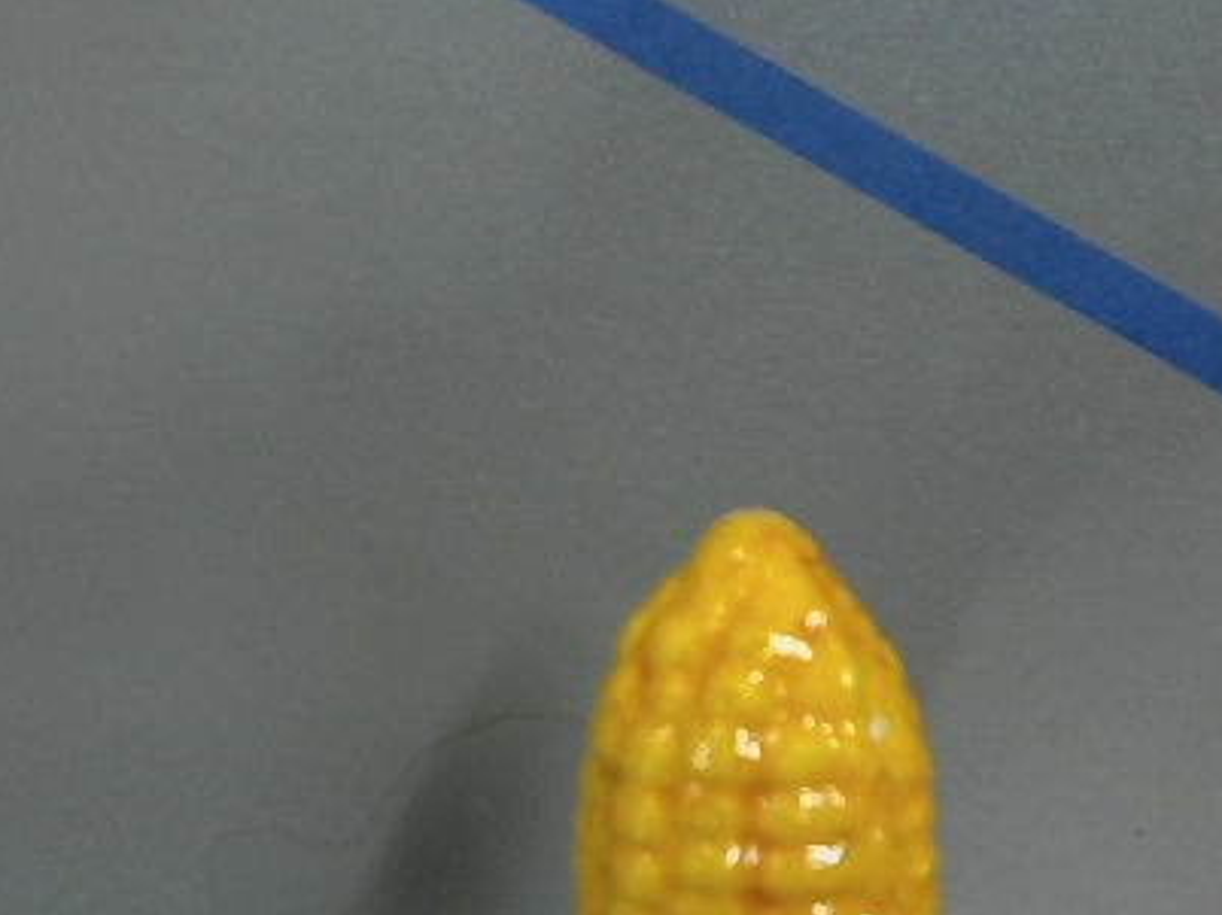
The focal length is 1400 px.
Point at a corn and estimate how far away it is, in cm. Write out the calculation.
Pixel: (755, 819)
Opposite edges: (579, 835), (931, 835)
Size in the image = 931 - 579 = 352 px
Physical size ≈ 3.3 cm
Distance = focal length * physical size / size in the image = 1400 * 3.3 / 352 = 13.1 cm
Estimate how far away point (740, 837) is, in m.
0.12
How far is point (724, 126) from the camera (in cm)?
21.0
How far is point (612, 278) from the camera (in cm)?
21.2
